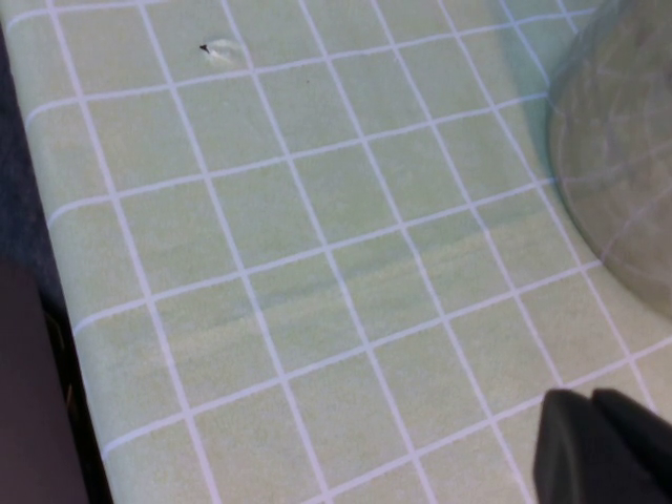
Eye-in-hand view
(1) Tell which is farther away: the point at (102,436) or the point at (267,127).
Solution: point at (267,127)
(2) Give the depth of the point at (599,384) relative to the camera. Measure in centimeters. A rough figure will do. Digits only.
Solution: 30
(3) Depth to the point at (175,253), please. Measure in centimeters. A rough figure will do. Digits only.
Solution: 27
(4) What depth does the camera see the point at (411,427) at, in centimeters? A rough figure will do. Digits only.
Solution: 27
